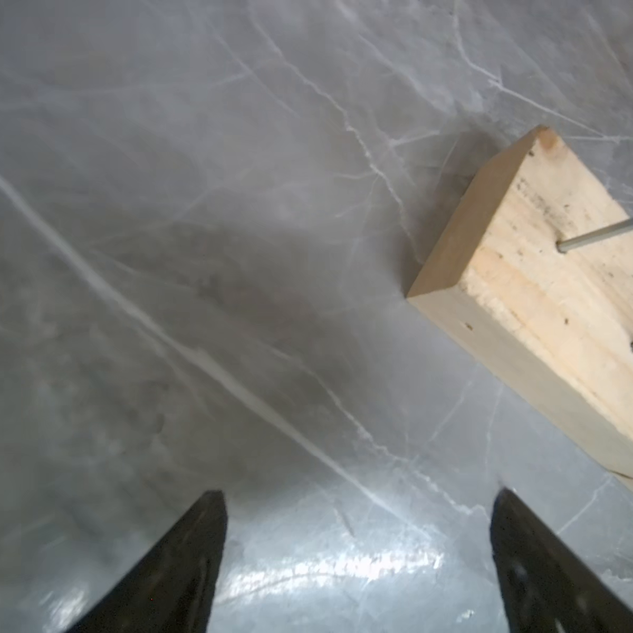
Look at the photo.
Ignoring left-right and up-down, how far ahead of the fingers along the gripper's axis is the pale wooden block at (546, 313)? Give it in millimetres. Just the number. 57
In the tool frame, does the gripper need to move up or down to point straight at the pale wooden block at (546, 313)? up
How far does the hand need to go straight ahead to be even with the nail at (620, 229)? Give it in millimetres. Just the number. 61
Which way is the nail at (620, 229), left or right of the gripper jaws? right
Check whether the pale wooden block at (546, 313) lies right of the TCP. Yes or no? Yes.
